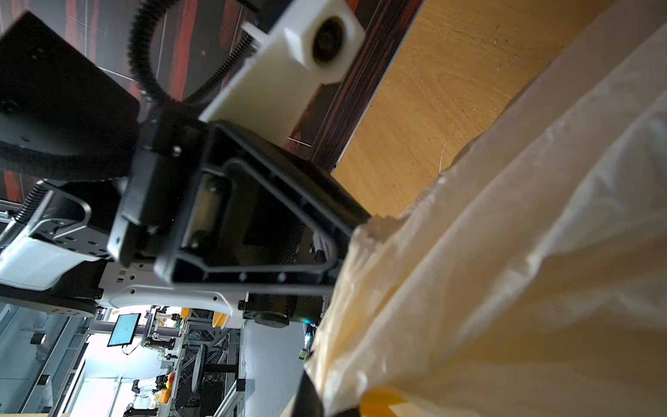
So how far away from us is point <237, 190> in this picture?
Maybe 109mm.
Work out how far point <166, 190> is from the camera's viewpoint.
Somewhere near 107mm.
please estimate depth for point <137, 188>
I'd estimate 103mm.
Estimate the camera's range to point <234, 82>.
114mm or so.
